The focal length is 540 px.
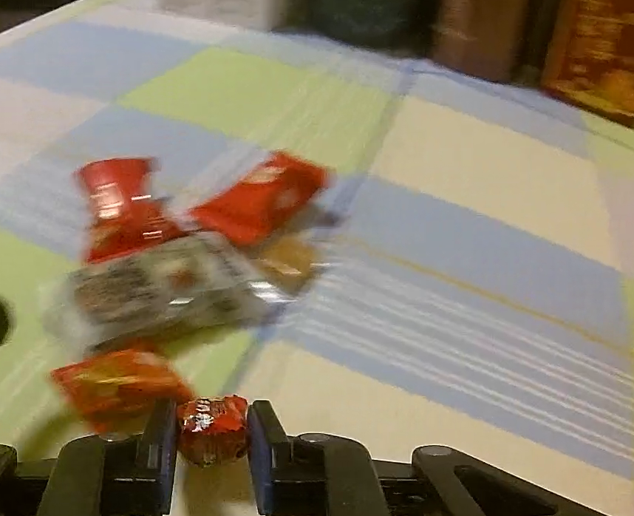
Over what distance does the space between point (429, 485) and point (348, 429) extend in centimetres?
10.8

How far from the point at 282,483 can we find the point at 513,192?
0.29 meters

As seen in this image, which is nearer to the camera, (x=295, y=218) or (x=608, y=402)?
(x=608, y=402)

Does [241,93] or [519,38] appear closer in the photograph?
[241,93]

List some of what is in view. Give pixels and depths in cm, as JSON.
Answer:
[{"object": "small red candy", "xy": [211, 428], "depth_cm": 12.2}]

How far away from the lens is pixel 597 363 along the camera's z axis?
0.23m

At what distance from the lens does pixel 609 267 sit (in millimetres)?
292

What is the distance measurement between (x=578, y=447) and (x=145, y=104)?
32.7 centimetres

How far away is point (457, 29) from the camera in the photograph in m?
0.48

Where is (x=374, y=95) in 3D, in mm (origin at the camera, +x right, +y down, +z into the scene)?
(48, -127, 424)

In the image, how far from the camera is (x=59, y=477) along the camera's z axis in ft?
0.24

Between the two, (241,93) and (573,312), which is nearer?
(573,312)

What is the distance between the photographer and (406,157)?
351mm

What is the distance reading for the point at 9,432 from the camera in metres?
0.16

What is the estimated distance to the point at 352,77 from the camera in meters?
0.45

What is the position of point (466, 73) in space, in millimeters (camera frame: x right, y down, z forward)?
(148, -174, 498)

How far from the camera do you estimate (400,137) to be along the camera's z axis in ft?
1.22

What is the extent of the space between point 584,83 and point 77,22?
50.0 centimetres
